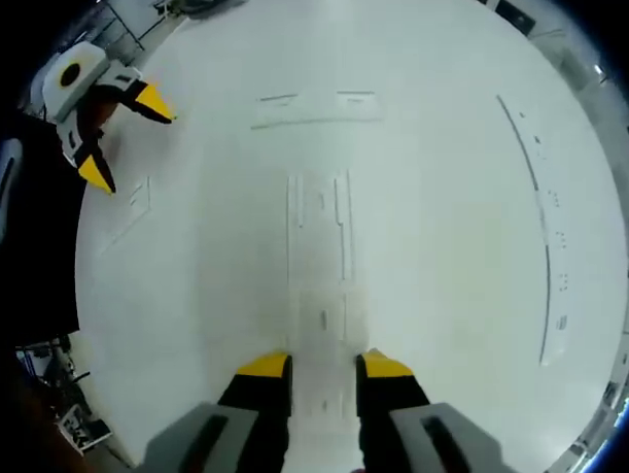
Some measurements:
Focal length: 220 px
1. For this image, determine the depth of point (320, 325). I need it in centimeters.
12.4 cm.
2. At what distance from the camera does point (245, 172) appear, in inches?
5.7 in.
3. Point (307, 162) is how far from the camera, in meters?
0.143 m.
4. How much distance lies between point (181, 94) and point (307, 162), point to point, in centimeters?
19.1 cm.
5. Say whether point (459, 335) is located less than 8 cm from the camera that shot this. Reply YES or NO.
NO.
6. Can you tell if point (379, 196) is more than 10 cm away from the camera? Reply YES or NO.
YES.
